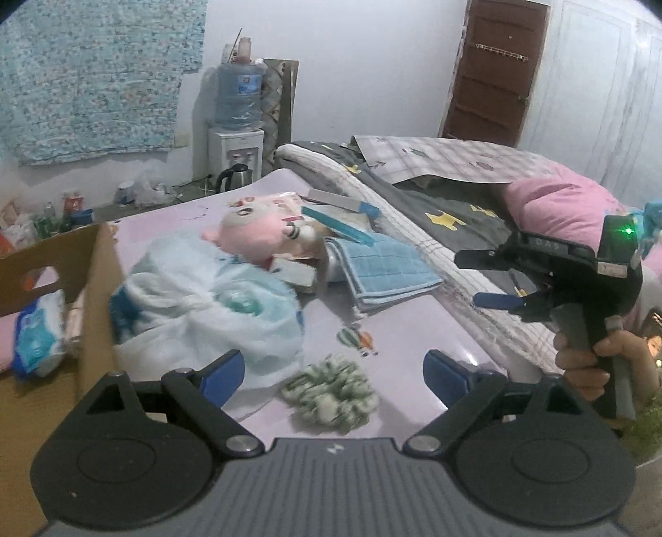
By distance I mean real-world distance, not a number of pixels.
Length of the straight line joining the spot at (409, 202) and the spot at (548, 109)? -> roughly 238.4 centimetres
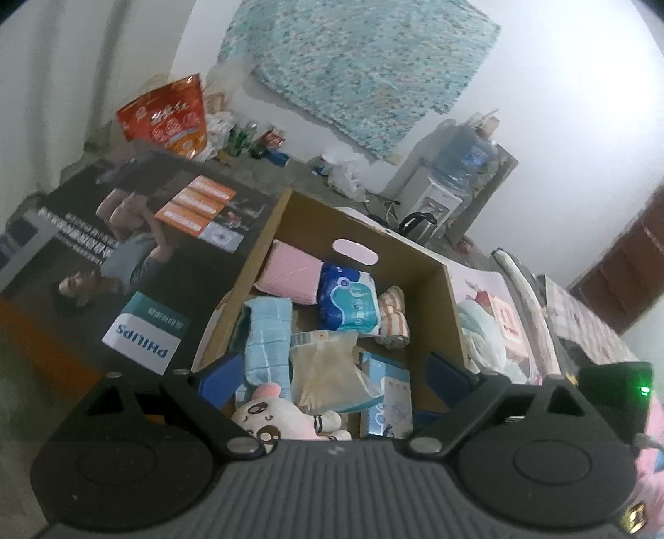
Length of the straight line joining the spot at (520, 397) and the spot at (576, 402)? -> roughly 1.9 centimetres
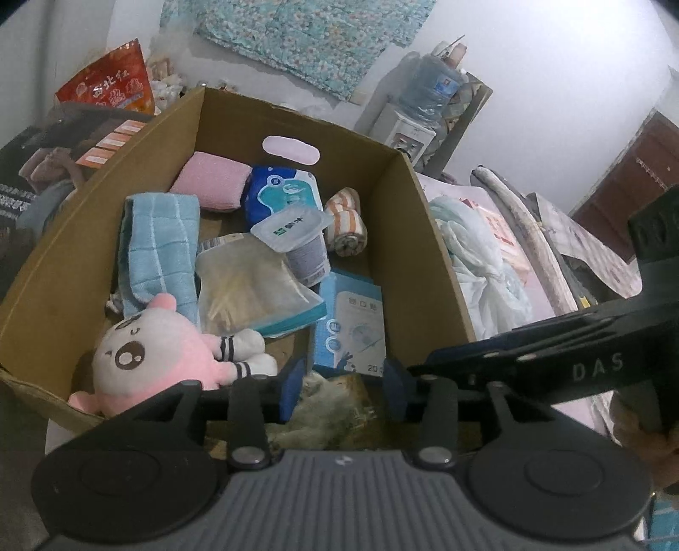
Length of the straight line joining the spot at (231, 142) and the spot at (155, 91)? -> roughly 133.8 centimetres
